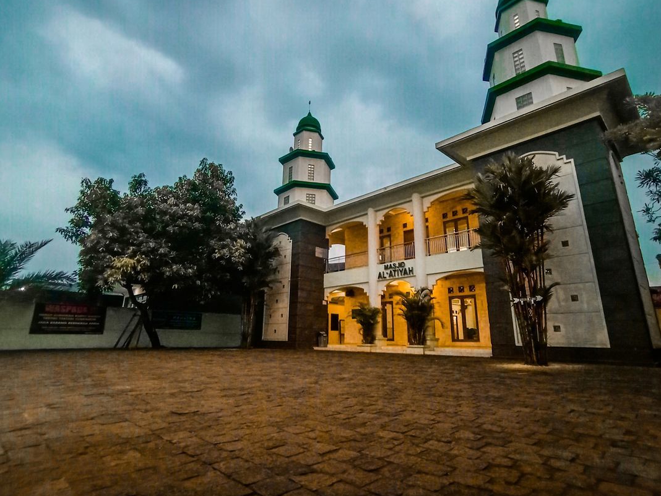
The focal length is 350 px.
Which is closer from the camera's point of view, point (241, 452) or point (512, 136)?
point (241, 452)

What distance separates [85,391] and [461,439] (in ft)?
14.9

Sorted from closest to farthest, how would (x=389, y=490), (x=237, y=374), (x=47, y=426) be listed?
(x=389, y=490)
(x=47, y=426)
(x=237, y=374)

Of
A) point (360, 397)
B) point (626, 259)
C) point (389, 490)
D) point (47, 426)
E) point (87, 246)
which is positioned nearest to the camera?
point (389, 490)

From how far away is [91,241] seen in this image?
13701 mm

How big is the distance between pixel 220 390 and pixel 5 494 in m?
3.12

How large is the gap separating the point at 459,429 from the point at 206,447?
6.50 ft

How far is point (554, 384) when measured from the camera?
5.34 m

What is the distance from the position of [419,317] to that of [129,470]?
488 inches

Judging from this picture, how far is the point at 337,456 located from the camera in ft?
7.57

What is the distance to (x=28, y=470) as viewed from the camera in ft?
6.64

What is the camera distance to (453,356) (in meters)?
12.2

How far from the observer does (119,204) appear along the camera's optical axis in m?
16.4

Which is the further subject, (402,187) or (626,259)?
(402,187)

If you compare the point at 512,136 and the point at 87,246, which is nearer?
the point at 512,136

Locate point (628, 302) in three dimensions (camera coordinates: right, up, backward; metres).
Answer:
(7.68, -1.38, -8.85)

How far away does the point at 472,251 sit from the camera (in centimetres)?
1338

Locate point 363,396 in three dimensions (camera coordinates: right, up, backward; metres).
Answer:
(0.42, -1.84, -4.39)

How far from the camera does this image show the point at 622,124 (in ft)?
35.9

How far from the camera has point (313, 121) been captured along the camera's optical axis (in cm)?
2319

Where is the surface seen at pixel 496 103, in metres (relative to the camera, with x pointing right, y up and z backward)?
(6.99, 6.10, -14.18)

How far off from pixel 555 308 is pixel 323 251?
38.6 feet

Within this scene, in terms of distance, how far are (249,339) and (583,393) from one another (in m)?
15.2
